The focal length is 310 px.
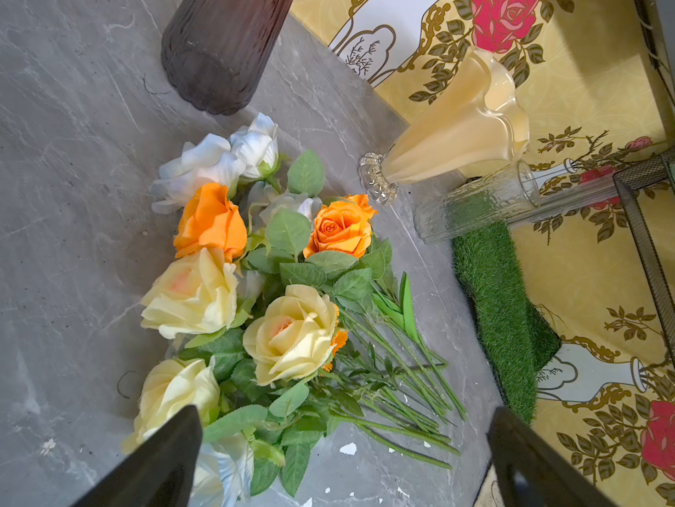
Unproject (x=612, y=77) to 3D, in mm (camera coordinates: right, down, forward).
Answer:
(526, -314, 576)

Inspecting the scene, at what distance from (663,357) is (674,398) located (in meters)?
0.073

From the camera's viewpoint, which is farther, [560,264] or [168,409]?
[560,264]

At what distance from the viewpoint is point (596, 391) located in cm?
69.1

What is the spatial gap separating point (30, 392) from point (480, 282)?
0.663 meters

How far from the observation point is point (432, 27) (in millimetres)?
537

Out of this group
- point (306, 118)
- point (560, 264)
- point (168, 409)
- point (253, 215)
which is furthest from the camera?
point (560, 264)

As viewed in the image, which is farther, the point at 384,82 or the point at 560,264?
the point at 560,264

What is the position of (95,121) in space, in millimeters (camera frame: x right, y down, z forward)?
(-227, -116, 290)

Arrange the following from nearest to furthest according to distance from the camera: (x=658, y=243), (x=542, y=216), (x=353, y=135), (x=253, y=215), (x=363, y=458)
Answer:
(x=253, y=215)
(x=363, y=458)
(x=353, y=135)
(x=658, y=243)
(x=542, y=216)

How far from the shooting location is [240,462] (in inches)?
9.43

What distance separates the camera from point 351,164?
51.7cm

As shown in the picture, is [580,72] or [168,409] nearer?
[168,409]

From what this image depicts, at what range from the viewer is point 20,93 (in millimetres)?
260

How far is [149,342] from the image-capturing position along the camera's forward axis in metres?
0.275

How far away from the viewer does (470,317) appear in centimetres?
64.2

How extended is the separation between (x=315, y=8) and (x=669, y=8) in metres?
0.476

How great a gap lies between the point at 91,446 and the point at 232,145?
0.260 m

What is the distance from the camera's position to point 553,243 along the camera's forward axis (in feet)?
2.839

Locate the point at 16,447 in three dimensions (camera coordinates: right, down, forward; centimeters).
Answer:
(-21.7, 12.3, 21.2)

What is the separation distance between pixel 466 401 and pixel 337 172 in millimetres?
443

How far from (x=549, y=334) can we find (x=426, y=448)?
52.6 cm

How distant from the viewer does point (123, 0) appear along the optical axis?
0.333 meters
